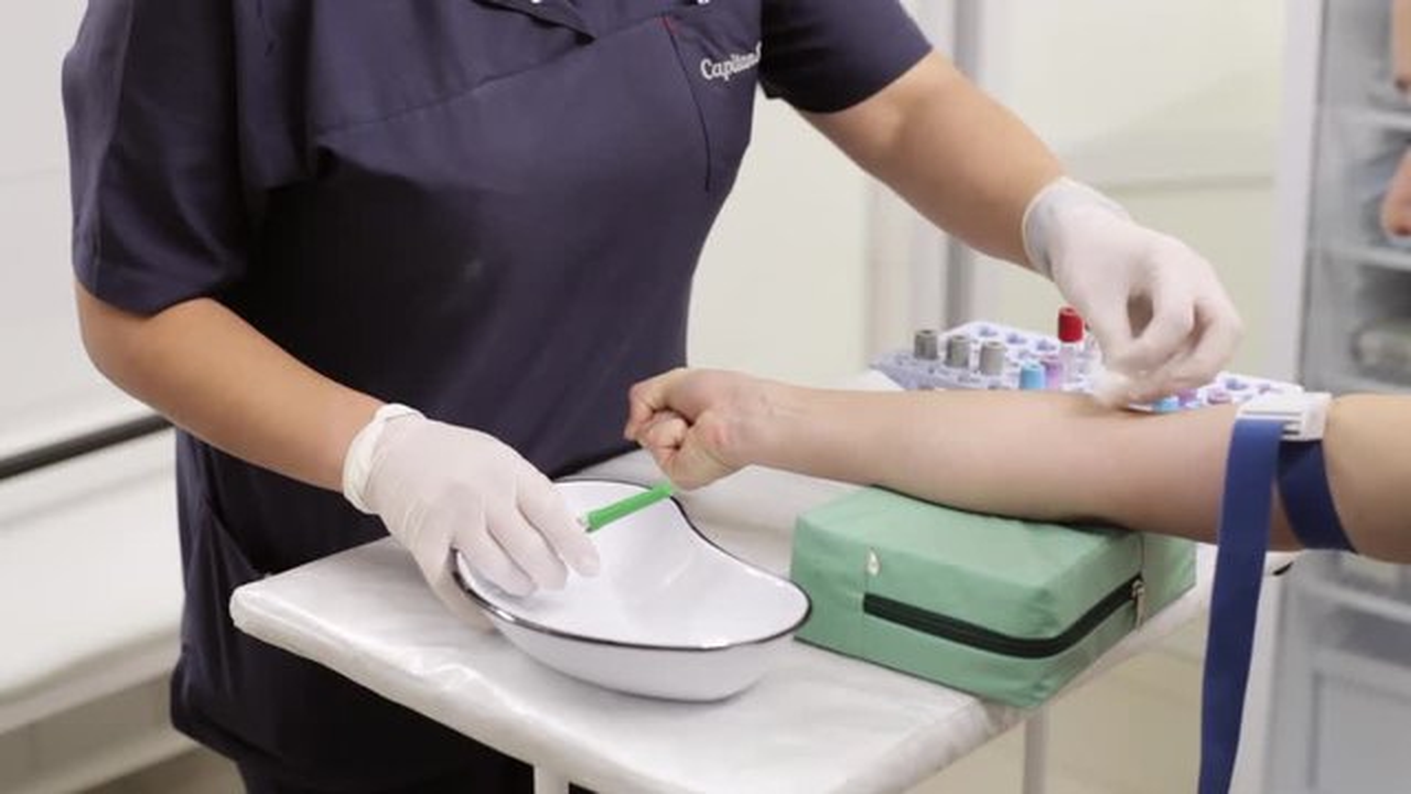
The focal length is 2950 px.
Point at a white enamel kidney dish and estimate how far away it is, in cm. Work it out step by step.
Location: (651, 609)
Opposite edges: (461, 583), (801, 623)
Span in pixels = √((801 - 461)² + (623 - 583)²) = 342 px
Real span ≈ 20.2 cm
Depth = focal length × real span / span in pixels = 2950 × 20.2 / 342 = 174.2 cm
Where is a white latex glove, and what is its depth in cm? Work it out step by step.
Location: (464, 506)
Opposite edges: (353, 440), (591, 574)
Span in pixels = √((591 - 353)² + (574 - 440)²) = 273 px
Real span ≈ 16.0 cm
Depth = focal length × real span / span in pixels = 2950 × 16.0 / 273 = 172.9 cm
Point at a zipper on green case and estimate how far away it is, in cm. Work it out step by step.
Location: (1008, 640)
Opposite edges: (867, 614), (1145, 618)
Span in pixels = √((1145 - 867)² + (618 - 614)²) = 278 px
Real span ≈ 15.8 cm
Depth = focal length × real span / span in pixels = 2950 × 15.8 / 278 = 167.7 cm
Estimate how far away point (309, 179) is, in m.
1.874
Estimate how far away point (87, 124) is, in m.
1.859
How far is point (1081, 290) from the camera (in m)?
1.962
